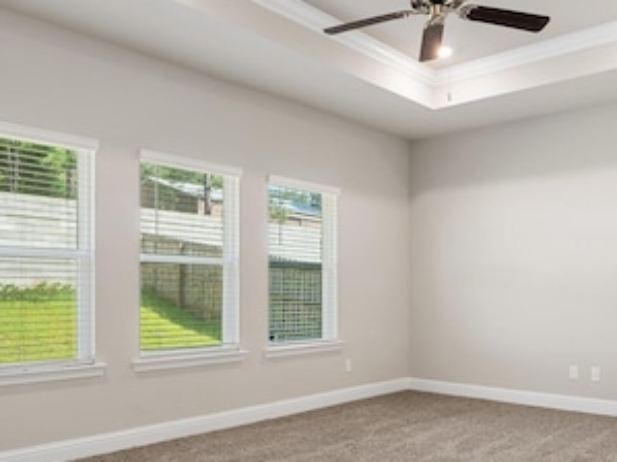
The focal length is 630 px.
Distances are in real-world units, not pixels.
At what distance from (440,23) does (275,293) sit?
9.30 feet

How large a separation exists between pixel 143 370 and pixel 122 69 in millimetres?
2137

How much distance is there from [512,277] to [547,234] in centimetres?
55

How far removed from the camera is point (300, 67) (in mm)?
4907

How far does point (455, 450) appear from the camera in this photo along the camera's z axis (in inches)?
168

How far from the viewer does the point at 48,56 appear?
14.0ft

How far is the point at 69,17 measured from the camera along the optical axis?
4159mm

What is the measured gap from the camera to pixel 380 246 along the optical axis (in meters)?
6.72

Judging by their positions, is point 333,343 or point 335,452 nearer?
point 335,452

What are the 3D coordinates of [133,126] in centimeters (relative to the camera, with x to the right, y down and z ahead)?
(-124, -73, 466)

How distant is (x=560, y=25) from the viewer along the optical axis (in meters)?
4.89

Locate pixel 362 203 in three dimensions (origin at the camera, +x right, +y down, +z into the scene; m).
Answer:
(0.56, -0.27, 6.53)

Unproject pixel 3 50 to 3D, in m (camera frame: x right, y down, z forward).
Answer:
(-1.84, -1.08, 4.05)

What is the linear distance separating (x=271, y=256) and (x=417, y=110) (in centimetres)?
193

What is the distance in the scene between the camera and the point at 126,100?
4638mm

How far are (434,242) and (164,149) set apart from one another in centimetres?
325

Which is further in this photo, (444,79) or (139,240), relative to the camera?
(444,79)

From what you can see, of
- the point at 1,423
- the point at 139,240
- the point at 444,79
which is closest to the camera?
the point at 1,423

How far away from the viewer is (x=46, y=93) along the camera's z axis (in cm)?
422

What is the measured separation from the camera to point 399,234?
6968 millimetres

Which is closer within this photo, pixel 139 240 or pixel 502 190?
pixel 139 240

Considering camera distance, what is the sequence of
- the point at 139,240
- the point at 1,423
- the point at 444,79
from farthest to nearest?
the point at 444,79 → the point at 139,240 → the point at 1,423

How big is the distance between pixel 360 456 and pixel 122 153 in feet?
8.74
